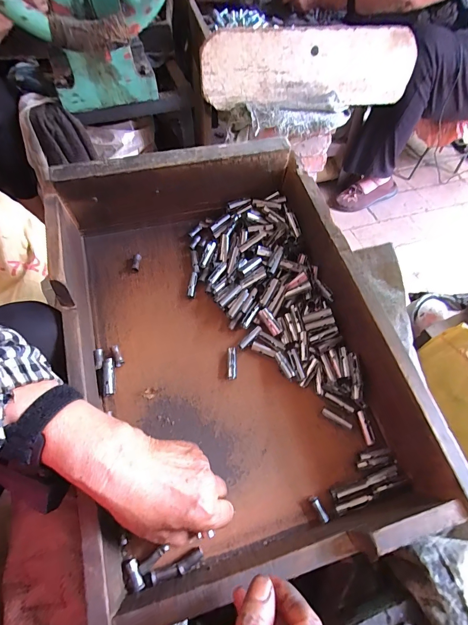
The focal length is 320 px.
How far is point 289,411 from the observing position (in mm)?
376

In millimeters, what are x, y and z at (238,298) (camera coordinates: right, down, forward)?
(6, -17, 410)

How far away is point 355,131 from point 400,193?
0.991ft

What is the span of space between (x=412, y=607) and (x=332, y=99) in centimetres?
89.8

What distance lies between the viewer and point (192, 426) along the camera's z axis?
0.364 meters

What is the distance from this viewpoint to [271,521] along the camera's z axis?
13.03 inches

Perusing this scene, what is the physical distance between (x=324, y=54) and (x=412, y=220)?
63.9 centimetres

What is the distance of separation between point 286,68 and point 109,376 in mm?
772

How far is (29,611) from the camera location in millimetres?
289

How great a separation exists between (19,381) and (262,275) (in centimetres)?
28.3

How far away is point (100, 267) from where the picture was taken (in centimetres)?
44.8

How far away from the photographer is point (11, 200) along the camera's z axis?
2.186 ft

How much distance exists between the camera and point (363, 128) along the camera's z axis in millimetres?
1004

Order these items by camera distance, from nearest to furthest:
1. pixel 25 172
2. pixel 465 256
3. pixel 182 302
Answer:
pixel 182 302
pixel 25 172
pixel 465 256

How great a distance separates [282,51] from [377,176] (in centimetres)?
55.6

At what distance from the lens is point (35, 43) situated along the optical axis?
76.8cm

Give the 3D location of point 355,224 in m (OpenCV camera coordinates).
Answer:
(0.416, -0.302, 1.101)

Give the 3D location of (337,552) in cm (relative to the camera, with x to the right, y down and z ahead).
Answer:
(8.9, 20.6, 27.6)

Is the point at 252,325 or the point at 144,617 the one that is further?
the point at 252,325

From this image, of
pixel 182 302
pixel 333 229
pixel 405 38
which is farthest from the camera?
pixel 405 38

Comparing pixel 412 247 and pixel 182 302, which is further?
pixel 412 247

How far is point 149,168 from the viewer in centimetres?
39.2

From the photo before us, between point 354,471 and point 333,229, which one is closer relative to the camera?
point 354,471
